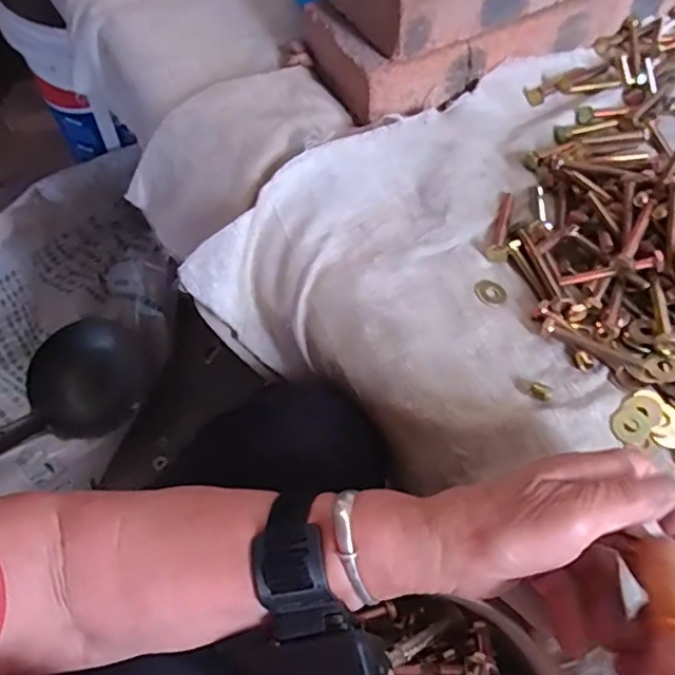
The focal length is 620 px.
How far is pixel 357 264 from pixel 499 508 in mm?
208

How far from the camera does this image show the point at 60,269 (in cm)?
103.9

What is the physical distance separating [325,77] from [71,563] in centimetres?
40.5

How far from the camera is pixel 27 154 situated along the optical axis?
1.153 metres

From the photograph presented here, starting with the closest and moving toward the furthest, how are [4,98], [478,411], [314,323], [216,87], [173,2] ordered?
[478,411] → [314,323] → [216,87] → [173,2] → [4,98]

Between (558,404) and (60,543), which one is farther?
(558,404)

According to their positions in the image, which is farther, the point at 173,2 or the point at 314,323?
the point at 173,2

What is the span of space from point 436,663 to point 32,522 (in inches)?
10.46

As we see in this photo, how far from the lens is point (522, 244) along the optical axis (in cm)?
43.1

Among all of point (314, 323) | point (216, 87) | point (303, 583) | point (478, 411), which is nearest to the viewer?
point (303, 583)

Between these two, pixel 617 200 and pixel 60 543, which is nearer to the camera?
pixel 60 543

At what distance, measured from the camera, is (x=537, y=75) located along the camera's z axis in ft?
1.700

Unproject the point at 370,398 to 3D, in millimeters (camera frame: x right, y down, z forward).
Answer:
(21, 38, 390)

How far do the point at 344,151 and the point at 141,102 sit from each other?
0.717 feet

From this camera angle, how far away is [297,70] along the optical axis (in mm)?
515

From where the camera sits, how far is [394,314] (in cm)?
40.6

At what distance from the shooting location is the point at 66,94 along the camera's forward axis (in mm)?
947

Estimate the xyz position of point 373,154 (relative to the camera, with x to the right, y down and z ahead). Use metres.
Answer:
(0.027, -0.137, 0.461)

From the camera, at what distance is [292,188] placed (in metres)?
0.442

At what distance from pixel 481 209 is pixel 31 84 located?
3.894 ft

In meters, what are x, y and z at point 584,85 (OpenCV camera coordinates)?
(0.208, -0.211, 0.519)

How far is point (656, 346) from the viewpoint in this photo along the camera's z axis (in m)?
0.381

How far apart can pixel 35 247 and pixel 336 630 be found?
2.971ft
